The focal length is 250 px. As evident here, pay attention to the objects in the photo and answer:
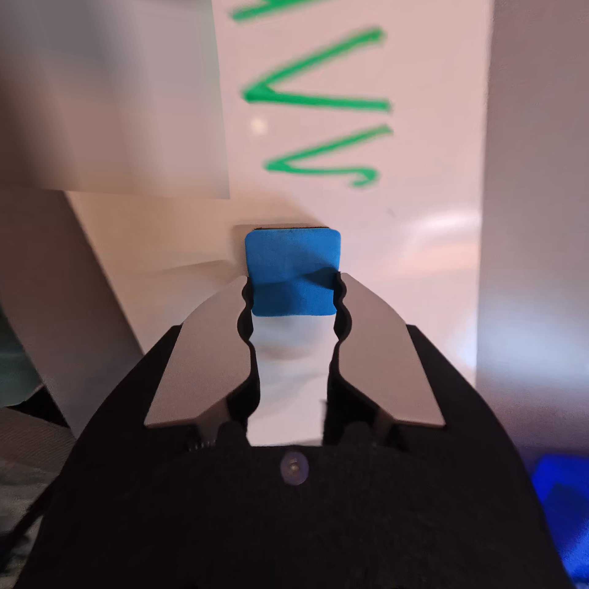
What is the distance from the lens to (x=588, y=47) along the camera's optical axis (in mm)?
117

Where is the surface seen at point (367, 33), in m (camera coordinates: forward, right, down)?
(0.116, 0.034, -0.123)

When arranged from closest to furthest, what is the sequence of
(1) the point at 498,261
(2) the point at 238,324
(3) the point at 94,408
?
(2) the point at 238,324, (1) the point at 498,261, (3) the point at 94,408

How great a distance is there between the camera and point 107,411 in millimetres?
64

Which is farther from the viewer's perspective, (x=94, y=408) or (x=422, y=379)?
(x=94, y=408)

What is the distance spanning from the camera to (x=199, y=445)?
0.213ft

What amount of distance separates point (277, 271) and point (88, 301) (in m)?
0.134

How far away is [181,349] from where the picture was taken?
8.2cm

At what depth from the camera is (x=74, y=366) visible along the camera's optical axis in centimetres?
18.4

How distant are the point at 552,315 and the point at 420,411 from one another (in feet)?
0.565

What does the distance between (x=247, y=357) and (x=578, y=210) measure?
201mm

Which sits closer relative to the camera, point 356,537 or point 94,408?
point 356,537

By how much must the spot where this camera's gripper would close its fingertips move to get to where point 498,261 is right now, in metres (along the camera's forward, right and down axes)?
(0.008, 0.126, -0.012)

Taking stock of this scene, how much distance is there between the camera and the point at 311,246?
130 millimetres

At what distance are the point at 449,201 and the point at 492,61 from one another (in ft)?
0.209

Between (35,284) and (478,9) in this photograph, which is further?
(35,284)

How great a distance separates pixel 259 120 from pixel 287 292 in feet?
0.298

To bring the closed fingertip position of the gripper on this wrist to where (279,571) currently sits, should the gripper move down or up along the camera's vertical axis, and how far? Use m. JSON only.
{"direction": "down", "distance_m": 0.051}

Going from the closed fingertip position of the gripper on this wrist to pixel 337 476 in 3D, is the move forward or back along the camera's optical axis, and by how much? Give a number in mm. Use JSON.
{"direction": "back", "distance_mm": 96}

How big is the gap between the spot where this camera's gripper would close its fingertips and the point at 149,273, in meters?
0.094

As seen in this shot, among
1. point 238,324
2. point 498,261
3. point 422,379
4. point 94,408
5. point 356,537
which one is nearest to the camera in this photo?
point 356,537

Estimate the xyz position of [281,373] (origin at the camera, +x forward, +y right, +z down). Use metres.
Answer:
(0.183, -0.009, 0.058)

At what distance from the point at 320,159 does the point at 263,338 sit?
0.117 m

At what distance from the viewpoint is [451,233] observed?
0.147 meters

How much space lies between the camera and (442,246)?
0.150 m

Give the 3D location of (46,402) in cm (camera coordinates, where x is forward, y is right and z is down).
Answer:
(31.0, -31.2, 13.5)

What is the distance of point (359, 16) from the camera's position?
114mm
